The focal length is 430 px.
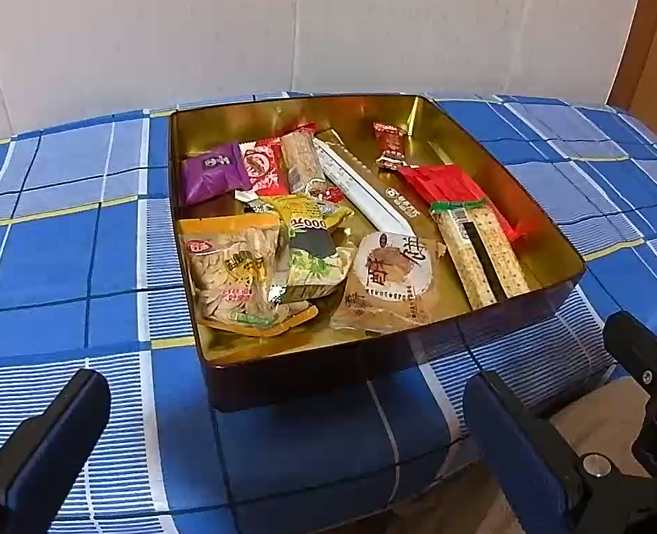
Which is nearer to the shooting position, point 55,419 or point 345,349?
point 55,419

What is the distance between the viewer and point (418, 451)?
9.02 inches

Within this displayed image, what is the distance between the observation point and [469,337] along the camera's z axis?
0.261m

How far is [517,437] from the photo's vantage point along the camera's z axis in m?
0.083

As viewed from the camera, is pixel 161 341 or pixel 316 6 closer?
pixel 161 341

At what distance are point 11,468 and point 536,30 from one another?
2.685 ft

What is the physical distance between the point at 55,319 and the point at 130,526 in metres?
0.153

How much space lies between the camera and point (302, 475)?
0.211 m

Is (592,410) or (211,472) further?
(592,410)

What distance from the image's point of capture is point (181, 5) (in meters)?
0.409

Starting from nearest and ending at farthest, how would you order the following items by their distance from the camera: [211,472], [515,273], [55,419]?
1. [55,419]
2. [211,472]
3. [515,273]

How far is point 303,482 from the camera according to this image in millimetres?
209

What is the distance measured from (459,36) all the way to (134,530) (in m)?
0.699

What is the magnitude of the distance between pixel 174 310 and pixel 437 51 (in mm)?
539

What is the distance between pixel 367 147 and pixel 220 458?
339 mm

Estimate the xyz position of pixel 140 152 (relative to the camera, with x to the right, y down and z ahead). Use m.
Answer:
(-0.194, -0.118, 0.398)

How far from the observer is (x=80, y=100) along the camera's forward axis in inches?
17.32

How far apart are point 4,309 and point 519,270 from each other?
1.281ft

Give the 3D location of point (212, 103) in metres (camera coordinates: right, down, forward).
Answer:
(-0.146, -0.209, 0.499)

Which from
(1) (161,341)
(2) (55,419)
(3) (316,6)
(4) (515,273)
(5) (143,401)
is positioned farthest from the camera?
(3) (316,6)

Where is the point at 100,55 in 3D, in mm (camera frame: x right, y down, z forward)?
(-271, -255, 412)

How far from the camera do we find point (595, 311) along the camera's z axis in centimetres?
31.5

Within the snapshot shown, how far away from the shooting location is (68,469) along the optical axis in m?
0.076
